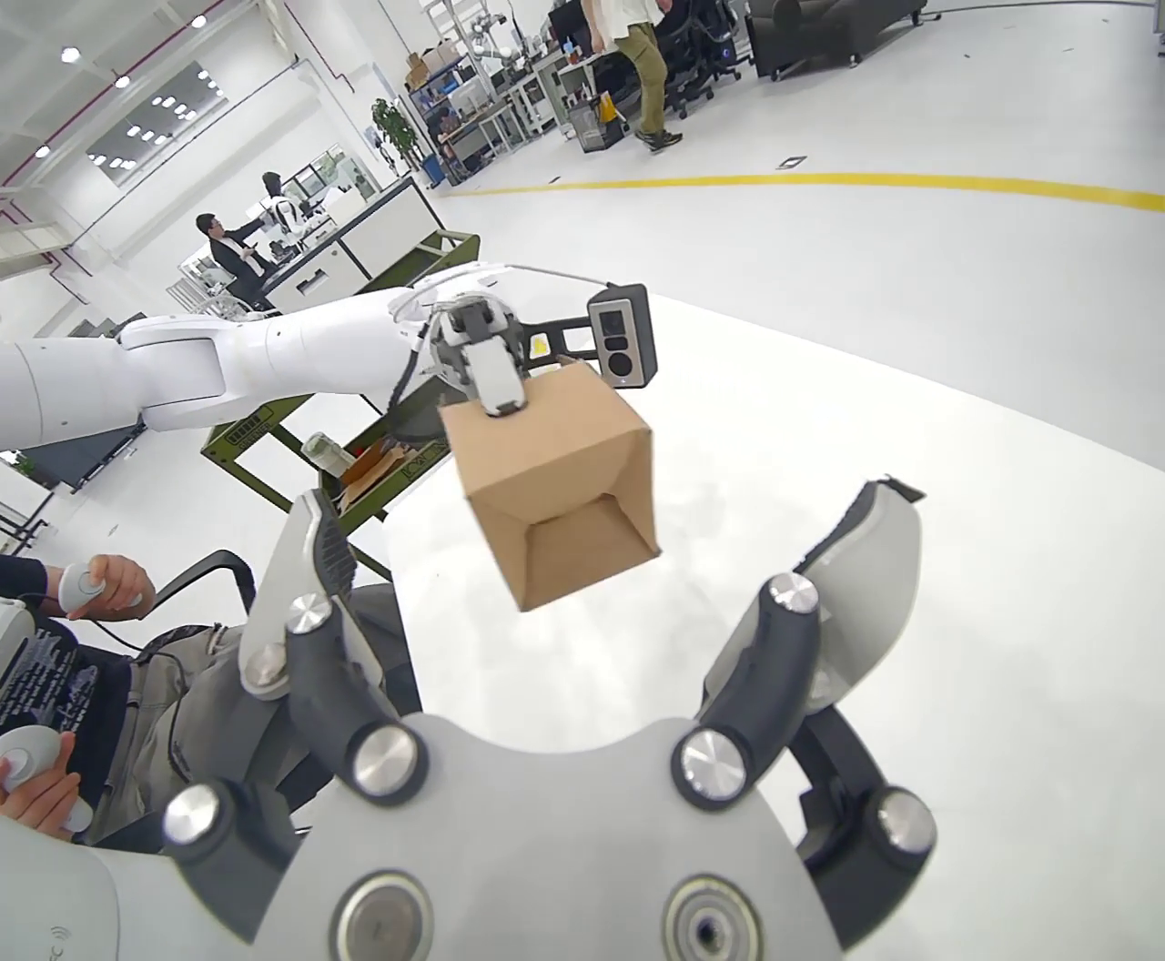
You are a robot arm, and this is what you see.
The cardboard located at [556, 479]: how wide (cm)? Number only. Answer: 8
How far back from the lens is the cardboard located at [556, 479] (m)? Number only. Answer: 0.19
